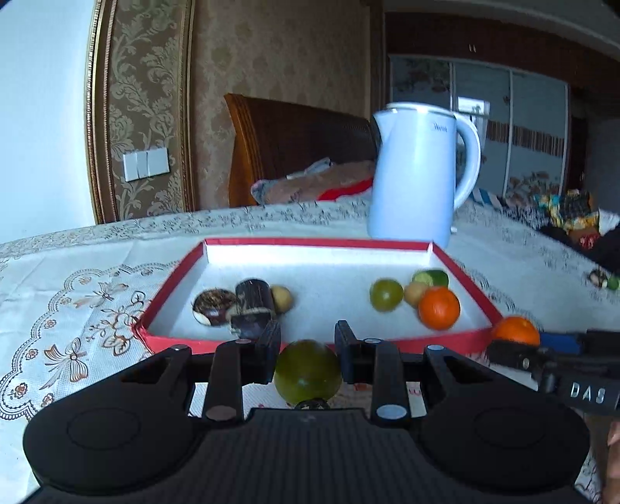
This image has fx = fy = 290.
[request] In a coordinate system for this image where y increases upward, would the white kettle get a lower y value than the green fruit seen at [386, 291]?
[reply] no
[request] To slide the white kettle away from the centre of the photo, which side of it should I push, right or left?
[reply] left
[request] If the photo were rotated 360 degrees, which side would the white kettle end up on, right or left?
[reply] right
